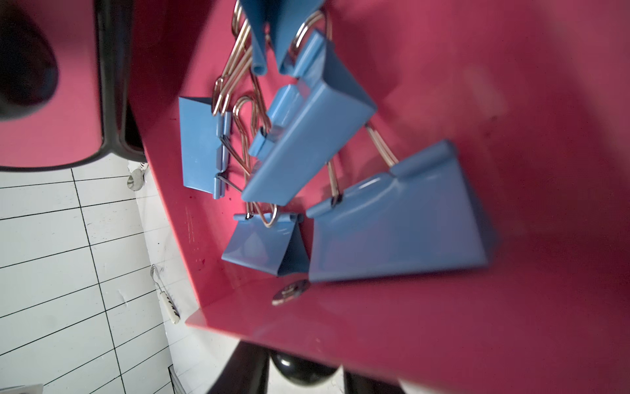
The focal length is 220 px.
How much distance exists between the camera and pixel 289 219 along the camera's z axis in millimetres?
114

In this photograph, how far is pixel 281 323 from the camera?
0.079 metres

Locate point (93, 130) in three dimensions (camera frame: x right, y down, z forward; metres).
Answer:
(-0.113, -0.033, 0.116)

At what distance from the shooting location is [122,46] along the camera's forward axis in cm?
9.1

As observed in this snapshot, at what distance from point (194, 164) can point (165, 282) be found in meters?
0.393

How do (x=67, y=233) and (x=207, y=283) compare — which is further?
(x=67, y=233)

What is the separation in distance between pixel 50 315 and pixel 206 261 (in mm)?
560

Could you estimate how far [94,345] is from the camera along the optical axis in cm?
47.3

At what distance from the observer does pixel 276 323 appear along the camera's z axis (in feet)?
0.267

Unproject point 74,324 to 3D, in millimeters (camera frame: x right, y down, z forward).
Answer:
(-485, 246, 456)

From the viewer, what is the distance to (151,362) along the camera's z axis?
539 millimetres

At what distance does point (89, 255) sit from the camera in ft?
1.565

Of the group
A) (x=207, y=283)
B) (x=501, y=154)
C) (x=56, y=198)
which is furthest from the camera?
(x=56, y=198)

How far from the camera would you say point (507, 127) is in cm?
5.2

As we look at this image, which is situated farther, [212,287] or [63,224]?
[63,224]

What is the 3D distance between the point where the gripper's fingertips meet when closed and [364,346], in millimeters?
46

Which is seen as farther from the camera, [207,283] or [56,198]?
[56,198]

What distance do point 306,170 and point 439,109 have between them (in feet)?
0.139

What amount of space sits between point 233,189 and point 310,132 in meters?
0.090

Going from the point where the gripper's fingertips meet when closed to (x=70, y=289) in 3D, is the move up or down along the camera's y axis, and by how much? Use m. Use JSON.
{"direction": "down", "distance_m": 0.128}

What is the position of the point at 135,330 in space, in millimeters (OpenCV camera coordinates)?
(-408, 294, 520)

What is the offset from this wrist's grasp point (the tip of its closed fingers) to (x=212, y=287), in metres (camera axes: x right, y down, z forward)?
(-0.063, 0.004, 0.048)

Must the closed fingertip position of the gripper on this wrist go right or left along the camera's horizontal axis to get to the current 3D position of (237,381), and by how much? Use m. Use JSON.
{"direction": "left", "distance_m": 0.020}

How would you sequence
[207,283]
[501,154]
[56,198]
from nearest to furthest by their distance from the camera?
[501,154]
[207,283]
[56,198]

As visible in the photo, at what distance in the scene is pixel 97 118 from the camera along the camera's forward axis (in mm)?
112

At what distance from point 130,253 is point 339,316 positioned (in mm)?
630

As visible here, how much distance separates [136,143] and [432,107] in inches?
6.68
